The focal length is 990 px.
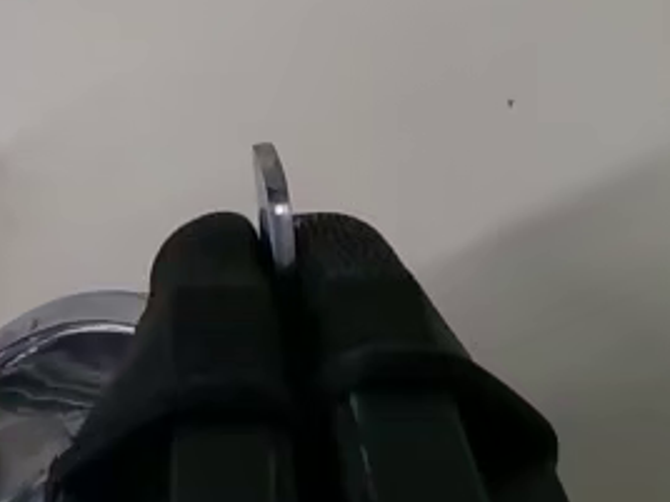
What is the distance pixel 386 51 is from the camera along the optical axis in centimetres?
16.0

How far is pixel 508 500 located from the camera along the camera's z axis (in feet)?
0.223

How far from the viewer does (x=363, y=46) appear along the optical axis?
0.539 ft

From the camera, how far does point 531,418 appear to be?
0.071m

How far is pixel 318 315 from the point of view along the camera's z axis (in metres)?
0.076

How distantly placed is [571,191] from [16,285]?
13.2 centimetres

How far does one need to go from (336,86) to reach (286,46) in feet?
0.059

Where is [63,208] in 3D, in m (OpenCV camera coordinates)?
(-0.059, -0.009, 0.211)

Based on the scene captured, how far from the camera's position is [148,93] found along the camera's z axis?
20.3 centimetres

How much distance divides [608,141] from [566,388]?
31mm

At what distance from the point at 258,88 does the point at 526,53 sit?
0.055 meters

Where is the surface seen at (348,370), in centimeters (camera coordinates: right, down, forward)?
(0.1, 0.8, 6.8)

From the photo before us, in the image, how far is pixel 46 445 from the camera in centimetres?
17.8

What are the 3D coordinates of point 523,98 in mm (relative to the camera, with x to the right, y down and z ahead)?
(25, -21, 139)

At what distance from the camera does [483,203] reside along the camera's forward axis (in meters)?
0.138

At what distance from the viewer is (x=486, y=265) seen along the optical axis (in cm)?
13.4

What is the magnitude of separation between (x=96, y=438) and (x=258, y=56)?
0.417 ft

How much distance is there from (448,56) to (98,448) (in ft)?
0.335
